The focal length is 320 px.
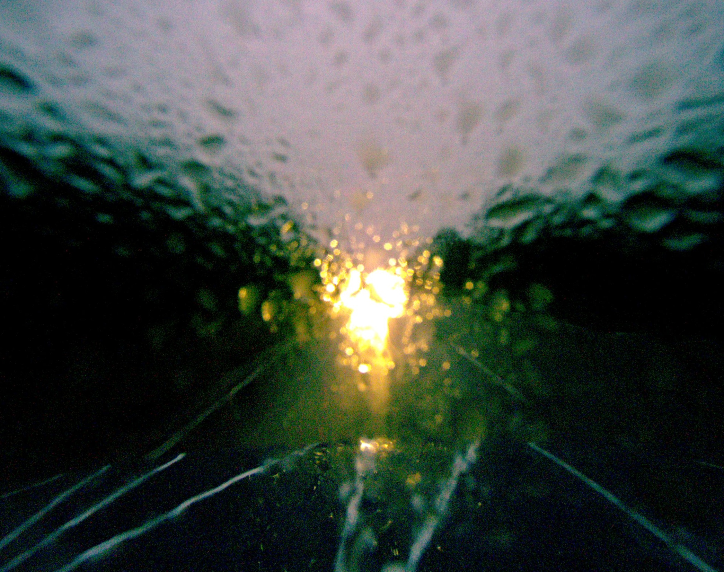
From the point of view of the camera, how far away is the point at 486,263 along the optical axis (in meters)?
27.6

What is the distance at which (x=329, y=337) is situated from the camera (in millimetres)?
9276

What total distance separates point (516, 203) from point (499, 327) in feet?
65.1

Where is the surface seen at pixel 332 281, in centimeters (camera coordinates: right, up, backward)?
(-471, 72, -5037)

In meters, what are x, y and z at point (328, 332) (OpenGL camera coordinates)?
(-1.07, -1.50, -10.18)

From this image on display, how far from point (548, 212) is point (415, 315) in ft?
45.6

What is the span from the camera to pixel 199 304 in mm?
13772

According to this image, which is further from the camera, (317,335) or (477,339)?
(317,335)

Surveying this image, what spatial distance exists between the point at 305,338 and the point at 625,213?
1488cm

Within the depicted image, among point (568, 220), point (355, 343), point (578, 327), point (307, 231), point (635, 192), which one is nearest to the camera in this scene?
point (355, 343)

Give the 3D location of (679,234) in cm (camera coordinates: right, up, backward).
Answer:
(1056, 172, -1019)

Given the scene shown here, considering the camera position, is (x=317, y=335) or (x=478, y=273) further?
(x=478, y=273)

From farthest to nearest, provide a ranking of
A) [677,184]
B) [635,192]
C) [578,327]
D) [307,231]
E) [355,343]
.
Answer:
1. [307,231]
2. [635,192]
3. [677,184]
4. [578,327]
5. [355,343]

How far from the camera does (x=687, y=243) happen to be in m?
11.0

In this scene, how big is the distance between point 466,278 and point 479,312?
2058 centimetres

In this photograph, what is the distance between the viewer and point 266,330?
36.6 ft

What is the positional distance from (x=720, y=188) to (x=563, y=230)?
20.4 feet

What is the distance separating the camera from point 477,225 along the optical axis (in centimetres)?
2872

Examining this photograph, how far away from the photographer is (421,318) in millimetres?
12647

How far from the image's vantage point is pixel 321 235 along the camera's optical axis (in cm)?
5149

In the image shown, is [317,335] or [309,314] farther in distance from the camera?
[309,314]

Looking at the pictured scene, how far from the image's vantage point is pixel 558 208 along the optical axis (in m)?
20.4

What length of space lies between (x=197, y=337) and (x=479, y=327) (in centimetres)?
967
